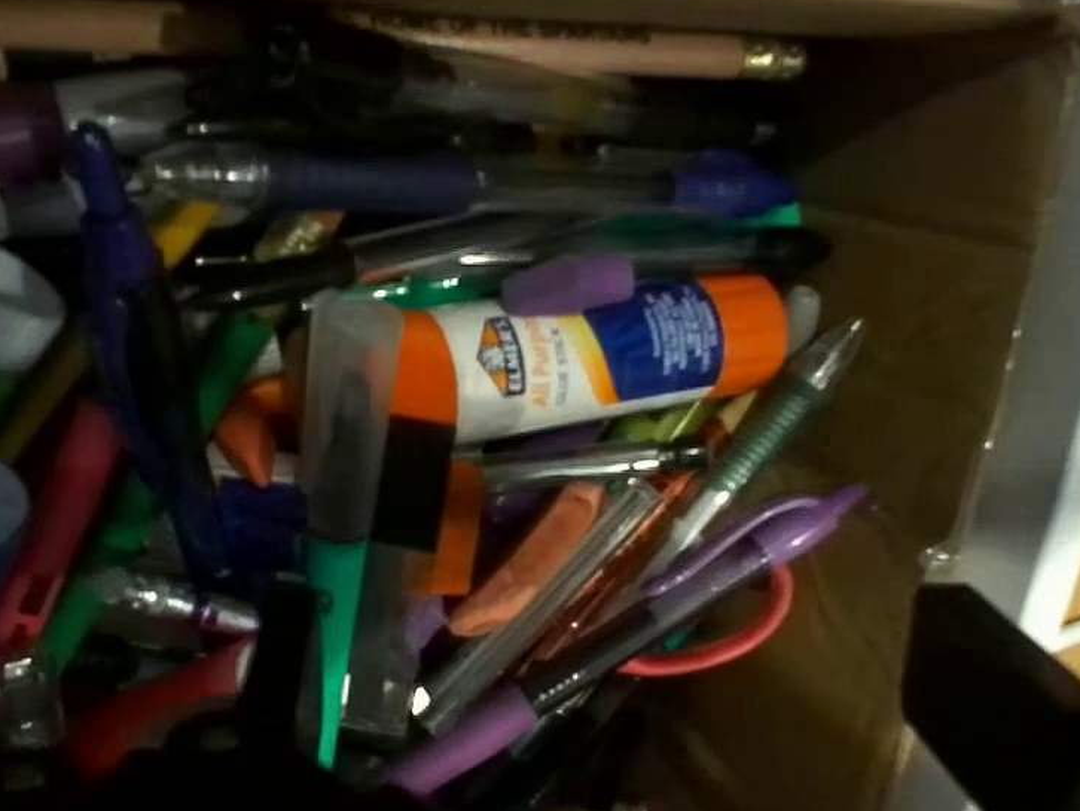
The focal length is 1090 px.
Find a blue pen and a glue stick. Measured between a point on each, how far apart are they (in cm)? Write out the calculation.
Blue pen: pixel (134, 325), depth ≈ 16.1 cm
Glue stick: pixel (537, 372), depth ≈ 20.3 cm
Gap across the image ≈ 6.4 cm
Depth gap = 20.3 − 16.1 = 4.2 cm
Straight-line distance = √(gap across the image² + depth gap²) = √(6.4² + 4.2²) = 7.7 cm
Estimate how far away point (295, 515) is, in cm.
19.4
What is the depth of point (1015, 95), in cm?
19.1
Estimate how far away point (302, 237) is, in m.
0.177
